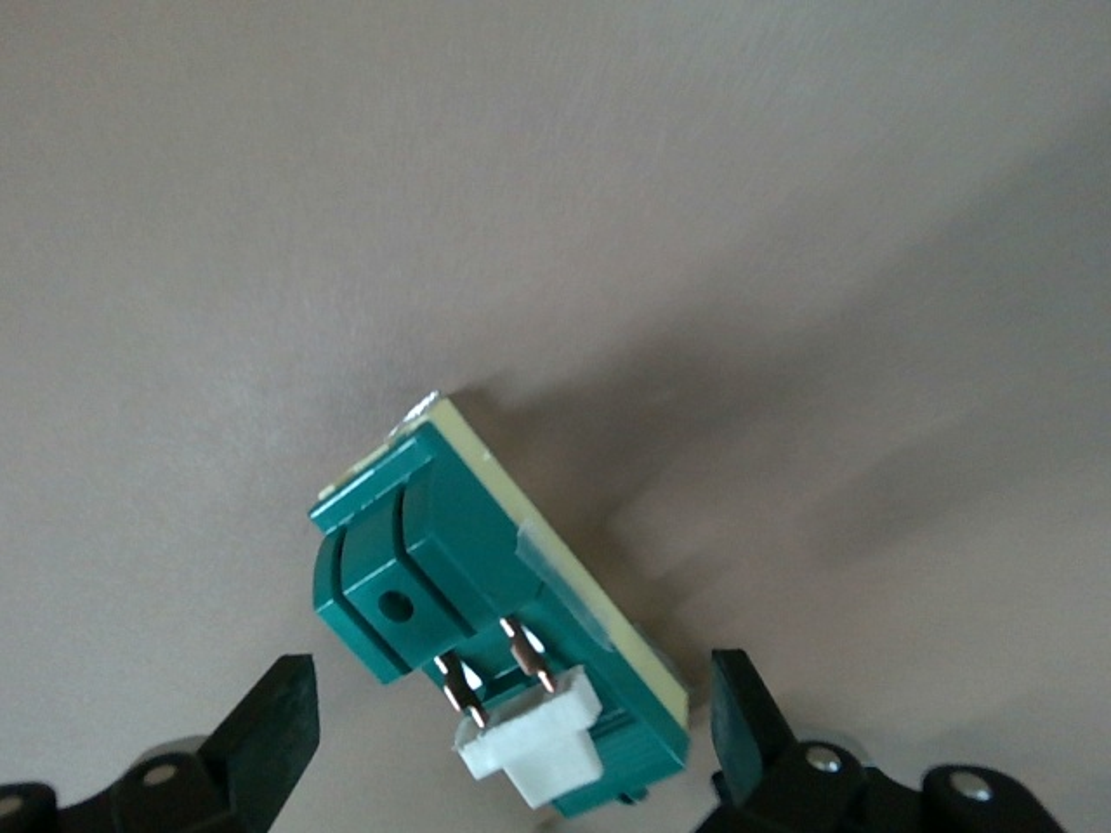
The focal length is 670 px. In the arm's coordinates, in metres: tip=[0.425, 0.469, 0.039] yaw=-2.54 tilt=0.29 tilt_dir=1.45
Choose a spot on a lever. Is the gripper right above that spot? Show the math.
Lever: at (530, 747)
Where the gripper would land: (516, 661)
Gap right in the image: about 0.004 m
Gap up in the image: about -0.021 m
Image right, in the arm's axes = (cos(yaw), sin(yaw)) = (cos(-2.54), sin(-2.54)) = (-0.824, -0.566)
Image up, in the arm's axes = (-sin(yaw), cos(yaw)) = (0.566, -0.824)
Move = gap right * image right + gap up * image up = 0.004 * (-0.824, -0.566) + (-0.021) * (0.566, -0.824) = (-0.015, 0.015) m
New position = tip + move = (0.425, 0.469) + (-0.015, 0.015) = (0.410, 0.484) m
Distance to move = sqrt((-0.015)^2 + 0.015^2) = 0.021 m
Lined up (within 0.02 m)? 0.021 >= 0.02, so no
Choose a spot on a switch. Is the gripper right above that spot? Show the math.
Switch: at (455, 550)
Where the gripper would land: (516, 661)
Gap right in the image: about -0.012 m
Gap up in the image: about 0.032 m
Image right, in the arm's axes = (cos(yaw), sin(yaw)) = (cos(-2.54), sin(-2.54)) = (-0.824, -0.566)
Image up, in the arm's axes = (-sin(yaw), cos(yaw)) = (0.566, -0.824)
Move = gap right * image right + gap up * image up = -0.012 * (-0.824, -0.566) + 0.032 * (0.566, -0.824) = (0.028, -0.020) m
New position = tip + move = (0.425, 0.469) + (0.028, -0.020) = (0.453, 0.449) m
Distance to move = sqrt(0.028^2 + (-0.020)^2) = 0.034 m
Lined up (within 0.02 m)? 0.034 >= 0.02, so no
